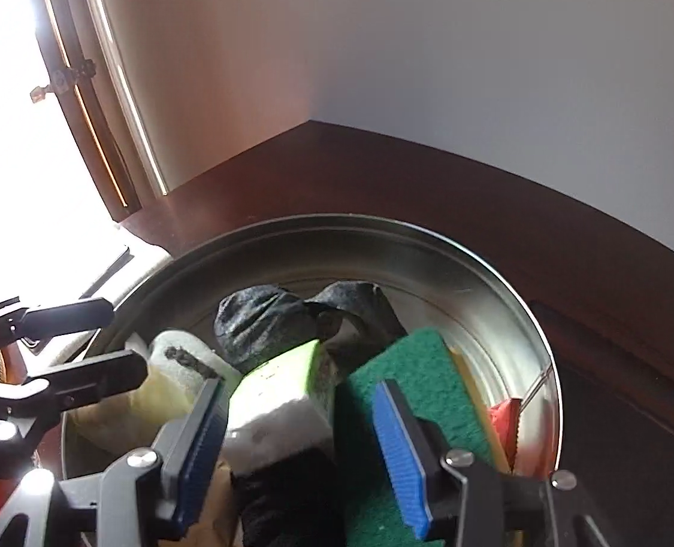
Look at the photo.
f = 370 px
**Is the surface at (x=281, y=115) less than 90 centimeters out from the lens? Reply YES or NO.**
YES.

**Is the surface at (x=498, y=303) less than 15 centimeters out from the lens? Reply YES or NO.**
NO.

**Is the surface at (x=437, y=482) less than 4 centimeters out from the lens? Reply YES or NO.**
NO.

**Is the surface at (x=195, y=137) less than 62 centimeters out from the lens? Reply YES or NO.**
NO.

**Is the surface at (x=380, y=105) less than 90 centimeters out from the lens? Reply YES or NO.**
YES.

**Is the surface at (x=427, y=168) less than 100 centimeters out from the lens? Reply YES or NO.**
YES.

